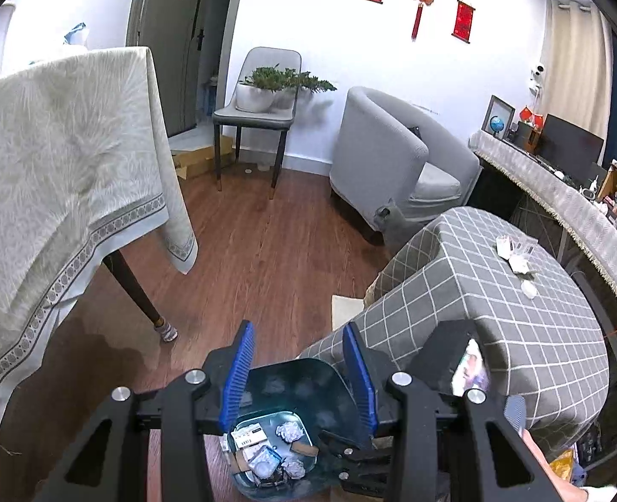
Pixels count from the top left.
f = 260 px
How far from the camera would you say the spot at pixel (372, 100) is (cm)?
122.8 cm
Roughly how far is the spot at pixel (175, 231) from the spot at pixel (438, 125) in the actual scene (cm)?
153.2 cm
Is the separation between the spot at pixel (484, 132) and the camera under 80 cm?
no
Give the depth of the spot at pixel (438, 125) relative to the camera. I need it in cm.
130.7 cm
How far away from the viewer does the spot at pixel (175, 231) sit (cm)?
43.9 cm
